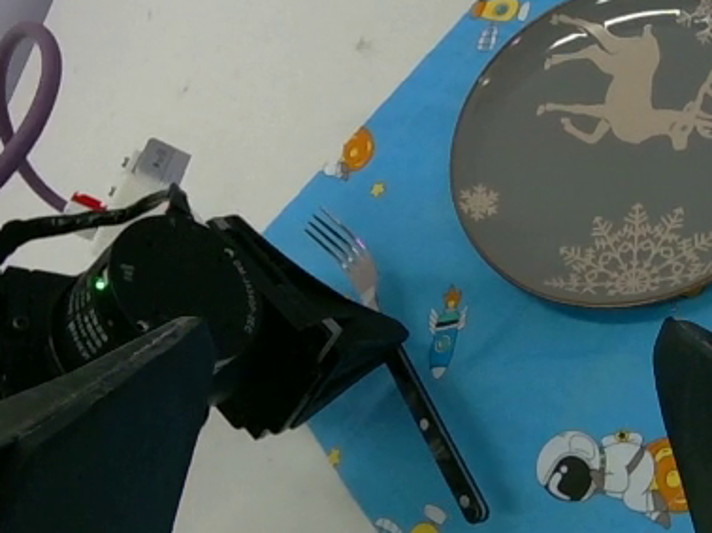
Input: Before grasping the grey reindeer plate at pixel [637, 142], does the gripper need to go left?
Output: No.
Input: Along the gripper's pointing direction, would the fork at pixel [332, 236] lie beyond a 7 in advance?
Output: Yes.
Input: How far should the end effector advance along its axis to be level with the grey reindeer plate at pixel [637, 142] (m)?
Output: 0.240 m.
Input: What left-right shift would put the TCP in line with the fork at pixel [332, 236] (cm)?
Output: Left: 6.7 cm.
